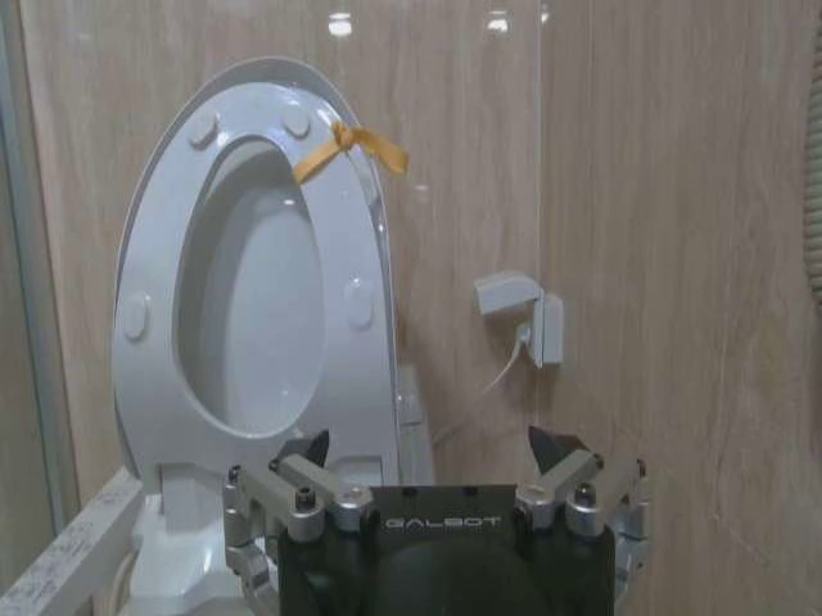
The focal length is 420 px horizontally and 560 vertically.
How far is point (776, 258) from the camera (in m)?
0.31
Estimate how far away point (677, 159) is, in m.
0.43
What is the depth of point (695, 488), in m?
0.41
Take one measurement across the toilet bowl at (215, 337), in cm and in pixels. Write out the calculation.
Physical span ≈ 36.4 cm
Edge pixels: (112, 345), (393, 326)
Apparent span = √((393 - 112)² + (345 - 326)²) = 282 px
